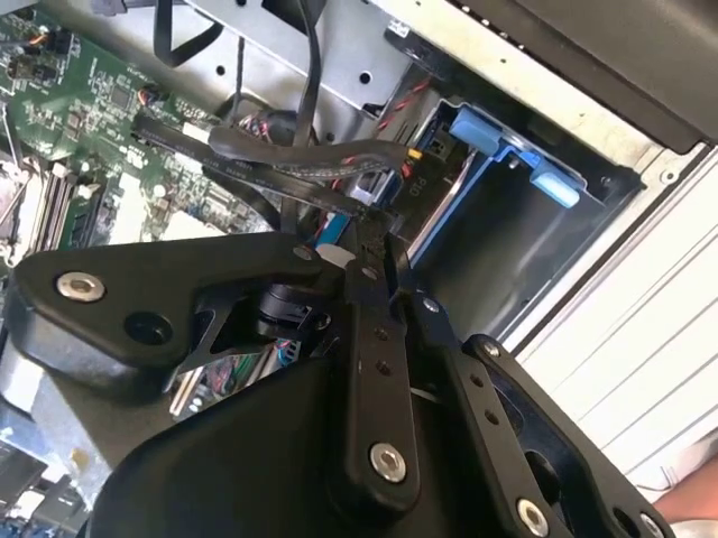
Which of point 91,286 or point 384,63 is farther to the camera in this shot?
point 384,63

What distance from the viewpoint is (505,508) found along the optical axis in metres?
0.063

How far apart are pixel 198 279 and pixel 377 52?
14.5 centimetres

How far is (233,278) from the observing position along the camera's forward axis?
3.55 inches

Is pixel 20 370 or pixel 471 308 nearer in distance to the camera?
pixel 20 370

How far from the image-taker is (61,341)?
6.4cm

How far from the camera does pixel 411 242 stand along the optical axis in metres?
0.168

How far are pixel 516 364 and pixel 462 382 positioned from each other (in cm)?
3.0

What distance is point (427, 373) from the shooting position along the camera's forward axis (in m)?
0.100

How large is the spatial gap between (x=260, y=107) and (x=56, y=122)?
140 mm

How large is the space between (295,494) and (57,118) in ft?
1.084

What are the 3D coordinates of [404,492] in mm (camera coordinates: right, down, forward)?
(6, 31, 61)

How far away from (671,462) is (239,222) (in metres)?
0.443

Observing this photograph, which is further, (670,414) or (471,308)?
(670,414)

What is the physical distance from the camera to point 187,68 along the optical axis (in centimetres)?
28.4

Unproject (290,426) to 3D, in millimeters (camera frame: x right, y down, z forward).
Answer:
(-11, 26, 71)

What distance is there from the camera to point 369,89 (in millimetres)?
195

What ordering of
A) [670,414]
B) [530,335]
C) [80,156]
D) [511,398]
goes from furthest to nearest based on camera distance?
[670,414]
[80,156]
[530,335]
[511,398]

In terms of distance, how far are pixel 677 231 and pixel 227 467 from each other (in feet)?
1.145

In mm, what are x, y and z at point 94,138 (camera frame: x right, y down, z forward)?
(-179, -88, 298)

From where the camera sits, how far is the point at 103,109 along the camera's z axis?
289 mm

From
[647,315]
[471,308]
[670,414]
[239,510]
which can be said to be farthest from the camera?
[670,414]

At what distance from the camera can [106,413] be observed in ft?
0.214
